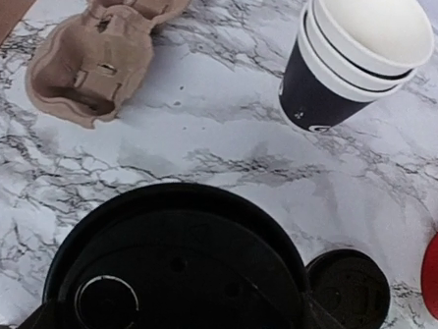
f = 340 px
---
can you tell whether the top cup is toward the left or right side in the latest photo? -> Right
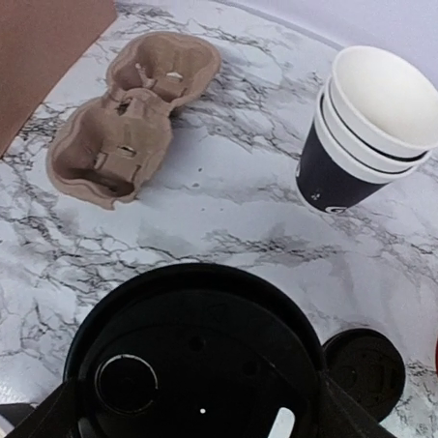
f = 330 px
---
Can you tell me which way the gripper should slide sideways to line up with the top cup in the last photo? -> Right
